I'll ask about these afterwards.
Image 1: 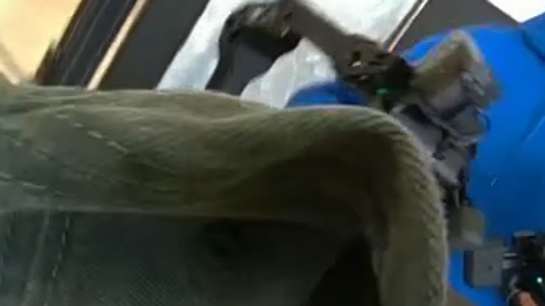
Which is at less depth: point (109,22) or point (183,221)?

Should be point (183,221).

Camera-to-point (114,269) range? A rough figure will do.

Roughly 13 cm from the viewpoint.

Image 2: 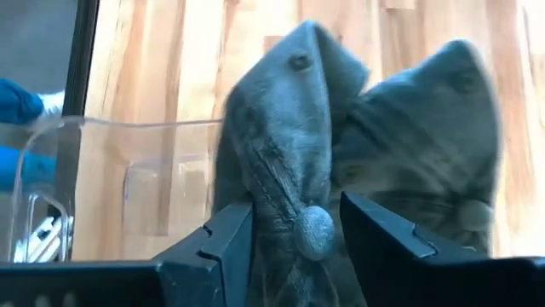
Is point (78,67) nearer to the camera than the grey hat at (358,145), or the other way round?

Should be the grey hat at (358,145).

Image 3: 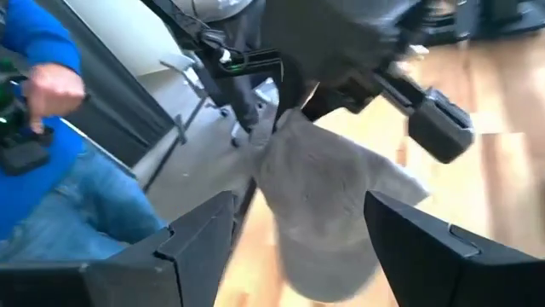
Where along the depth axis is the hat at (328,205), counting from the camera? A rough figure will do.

The depth is 20 cm.

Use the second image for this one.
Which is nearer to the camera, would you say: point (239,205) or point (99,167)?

Point (239,205) is nearer the lens.

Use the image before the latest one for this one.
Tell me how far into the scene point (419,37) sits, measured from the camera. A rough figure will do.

It's 32 cm away.

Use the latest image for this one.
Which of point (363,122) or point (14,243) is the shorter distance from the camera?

Point (363,122) is the nearer one.

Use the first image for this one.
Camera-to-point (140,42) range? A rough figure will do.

It's roughly 246 cm from the lens.

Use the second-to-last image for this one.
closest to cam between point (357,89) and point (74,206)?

The closer one is point (357,89).

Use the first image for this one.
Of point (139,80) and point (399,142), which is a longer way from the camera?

Point (139,80).

